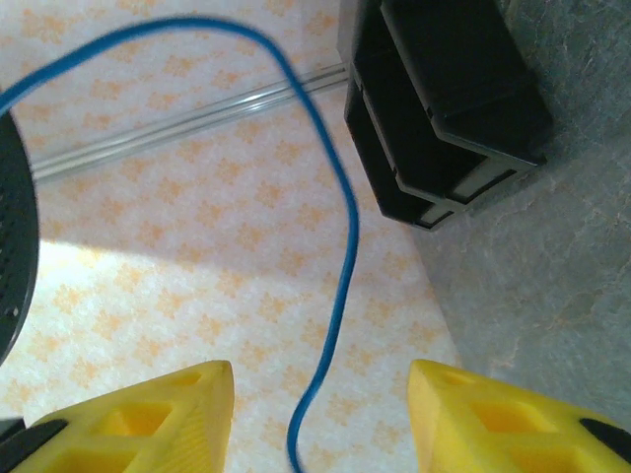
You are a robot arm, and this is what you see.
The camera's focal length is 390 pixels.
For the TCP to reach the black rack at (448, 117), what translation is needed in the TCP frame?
Right 80 mm; up 32 mm; forward 181 mm
